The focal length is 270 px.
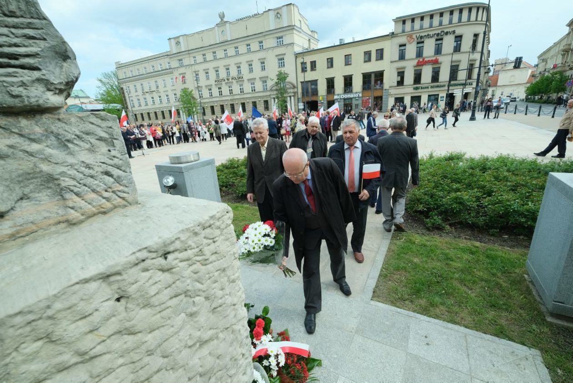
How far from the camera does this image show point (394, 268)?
13.0ft

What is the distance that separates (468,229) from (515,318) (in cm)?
231

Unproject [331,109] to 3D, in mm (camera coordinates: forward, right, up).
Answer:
(14211, 2421, 4379)

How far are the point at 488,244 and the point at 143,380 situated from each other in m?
5.18

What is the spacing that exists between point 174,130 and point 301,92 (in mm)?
30281

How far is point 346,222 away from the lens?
3.34 m

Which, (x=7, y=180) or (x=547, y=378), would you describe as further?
(x=547, y=378)

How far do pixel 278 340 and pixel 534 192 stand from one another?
5500 mm

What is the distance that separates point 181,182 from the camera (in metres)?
3.81

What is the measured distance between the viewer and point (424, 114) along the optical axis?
113 ft

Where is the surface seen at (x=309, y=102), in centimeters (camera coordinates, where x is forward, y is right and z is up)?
(4859, 428, 1622)

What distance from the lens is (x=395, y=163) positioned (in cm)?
481

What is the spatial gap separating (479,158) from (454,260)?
4981 millimetres

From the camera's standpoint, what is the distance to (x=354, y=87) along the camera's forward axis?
144ft

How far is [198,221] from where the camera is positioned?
4.99 ft

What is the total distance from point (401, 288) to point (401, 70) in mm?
45616

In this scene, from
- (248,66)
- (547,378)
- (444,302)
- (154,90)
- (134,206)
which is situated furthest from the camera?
(154,90)

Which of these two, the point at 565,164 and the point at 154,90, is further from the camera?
the point at 154,90

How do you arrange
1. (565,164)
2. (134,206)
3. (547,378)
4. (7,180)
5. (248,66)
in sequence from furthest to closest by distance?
(248,66), (565,164), (547,378), (134,206), (7,180)

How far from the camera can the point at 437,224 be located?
506 cm

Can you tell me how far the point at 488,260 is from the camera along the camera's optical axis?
396 cm

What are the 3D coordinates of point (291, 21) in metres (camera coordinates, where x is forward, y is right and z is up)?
(44.53, 0.80, 28.44)

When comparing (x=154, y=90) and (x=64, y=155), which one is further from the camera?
(x=154, y=90)
